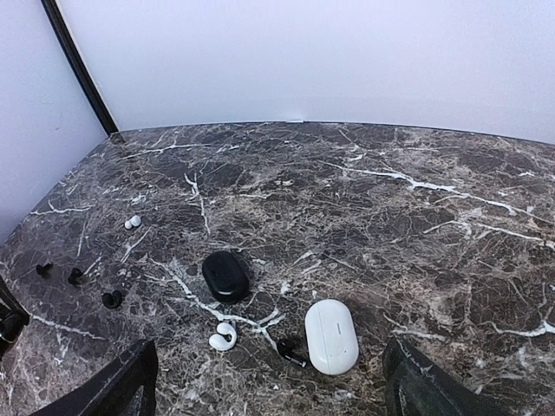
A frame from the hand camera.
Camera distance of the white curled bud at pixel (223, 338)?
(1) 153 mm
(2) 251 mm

(2)

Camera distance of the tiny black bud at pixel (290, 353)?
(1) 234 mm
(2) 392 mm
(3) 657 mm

(1)

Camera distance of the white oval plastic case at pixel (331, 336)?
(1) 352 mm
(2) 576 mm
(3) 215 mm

(3)

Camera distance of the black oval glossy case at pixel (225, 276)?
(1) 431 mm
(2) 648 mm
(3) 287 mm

(3)

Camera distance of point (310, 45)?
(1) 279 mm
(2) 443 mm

(2)

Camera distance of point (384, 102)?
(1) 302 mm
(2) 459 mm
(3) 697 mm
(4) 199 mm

(2)

